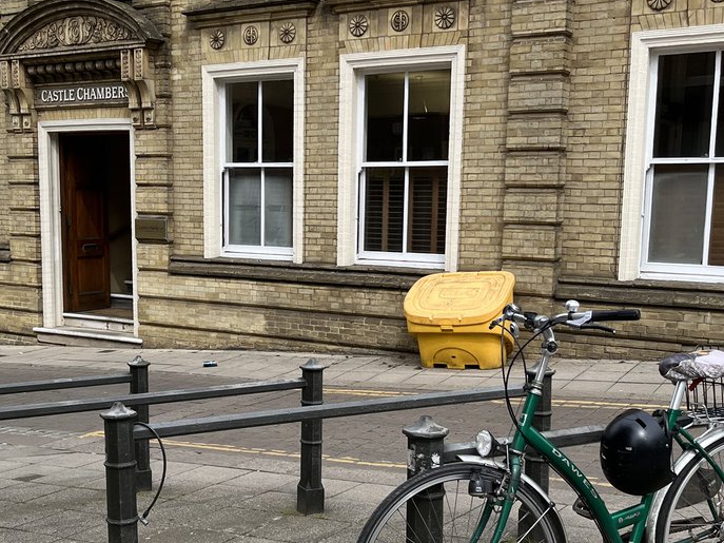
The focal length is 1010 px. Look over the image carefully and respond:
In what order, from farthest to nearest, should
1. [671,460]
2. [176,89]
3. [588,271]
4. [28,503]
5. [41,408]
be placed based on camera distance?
[176,89] > [588,271] > [28,503] > [41,408] > [671,460]

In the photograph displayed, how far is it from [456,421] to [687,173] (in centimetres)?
419

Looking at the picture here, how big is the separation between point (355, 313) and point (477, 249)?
1.84m

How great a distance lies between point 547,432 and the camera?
423cm

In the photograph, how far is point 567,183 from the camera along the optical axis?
38.7 ft

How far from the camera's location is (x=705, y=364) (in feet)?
13.5

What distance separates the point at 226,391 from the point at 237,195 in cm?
902

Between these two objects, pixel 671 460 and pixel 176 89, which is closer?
pixel 671 460

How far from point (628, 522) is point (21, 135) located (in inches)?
539

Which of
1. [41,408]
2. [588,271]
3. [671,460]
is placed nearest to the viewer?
[671,460]

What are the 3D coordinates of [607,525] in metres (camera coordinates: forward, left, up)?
(3.96, -0.95, -0.99)

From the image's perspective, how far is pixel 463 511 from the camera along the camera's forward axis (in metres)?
3.73

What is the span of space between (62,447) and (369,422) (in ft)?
9.40

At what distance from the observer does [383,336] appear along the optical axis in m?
12.9

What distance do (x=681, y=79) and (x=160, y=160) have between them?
7016 mm

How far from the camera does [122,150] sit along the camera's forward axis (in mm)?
16886

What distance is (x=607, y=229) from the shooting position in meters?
11.7

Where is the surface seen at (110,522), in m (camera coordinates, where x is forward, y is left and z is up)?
(4.28, 1.10, -1.09)

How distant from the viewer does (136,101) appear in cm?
1440

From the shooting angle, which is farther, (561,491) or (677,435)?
(561,491)

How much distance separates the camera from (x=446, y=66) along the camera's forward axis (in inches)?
495

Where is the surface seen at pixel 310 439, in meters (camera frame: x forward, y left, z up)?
(6.08, 0.31, -1.02)

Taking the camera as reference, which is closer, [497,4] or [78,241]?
[497,4]
